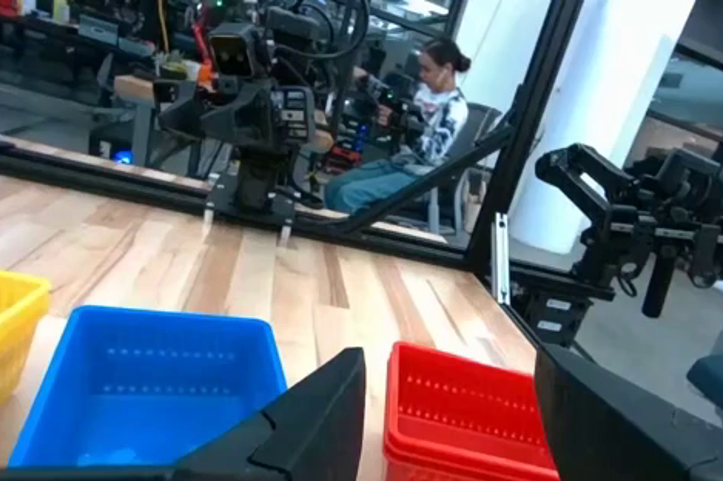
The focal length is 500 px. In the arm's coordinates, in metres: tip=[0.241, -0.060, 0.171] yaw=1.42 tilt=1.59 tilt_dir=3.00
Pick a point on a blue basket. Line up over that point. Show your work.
Blue basket: at (161, 376)
Going straight down, the gripper lands: below the image
Gap right in the image ≈ -0.127 m
Gap up in the image ≈ 0.186 m
Image right, in the arm's axes = (cos(yaw), sin(yaw)) = (cos(1.42), sin(1.42)) = (0.150, 0.989)
Image up, in the arm's axes = (-sin(yaw), cos(yaw)) = (-0.989, 0.150)
Move = gap right * image right + gap up * image up = -0.127 * (0.150, 0.989) + 0.186 * (-0.989, 0.150) = (-0.203, -0.098) m
Goal = tip + move = (0.241, -0.060) + (-0.203, -0.098) = (0.038, -0.158) m
Distance to move = sqrt((-0.203)^2 + (-0.098)^2) = 0.225 m
Lined up already (within 0.02 m)? 0.225 >= 0.02, so no
